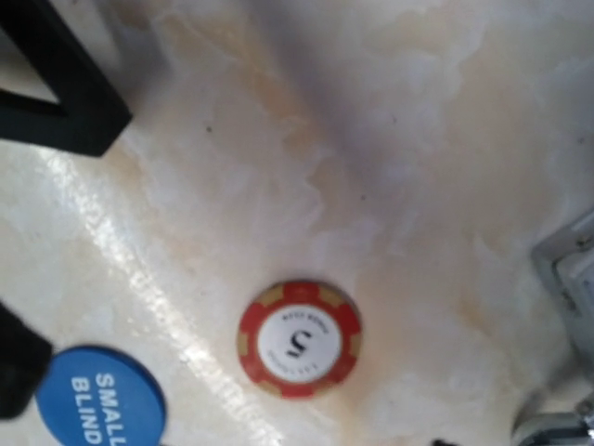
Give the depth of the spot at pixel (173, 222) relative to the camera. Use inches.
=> 5.7 inches, roughly.
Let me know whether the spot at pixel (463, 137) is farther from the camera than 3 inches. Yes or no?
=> yes
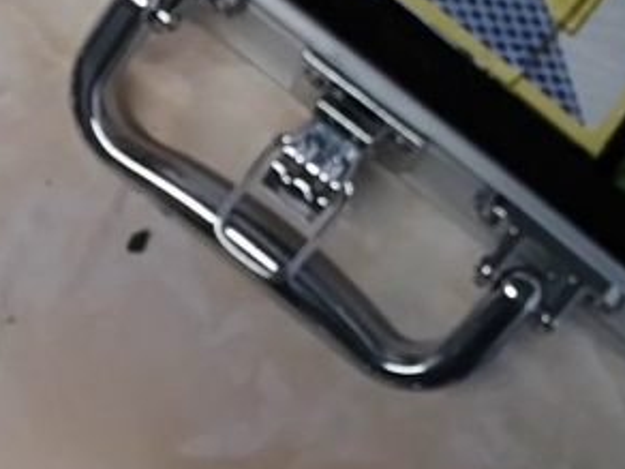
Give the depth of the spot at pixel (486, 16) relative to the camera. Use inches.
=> 8.9 inches, roughly.
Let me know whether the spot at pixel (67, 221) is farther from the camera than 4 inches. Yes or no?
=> yes
